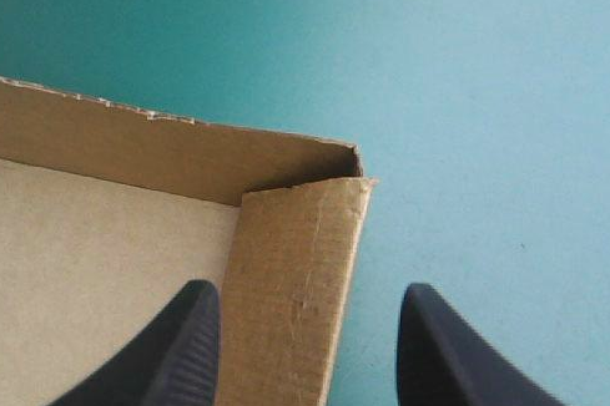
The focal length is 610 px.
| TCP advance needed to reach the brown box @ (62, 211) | 8 inches |
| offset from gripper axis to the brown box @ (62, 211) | 5 inches left, 3 inches down |
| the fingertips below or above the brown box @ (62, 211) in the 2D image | below |
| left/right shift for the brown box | 5 inches left |
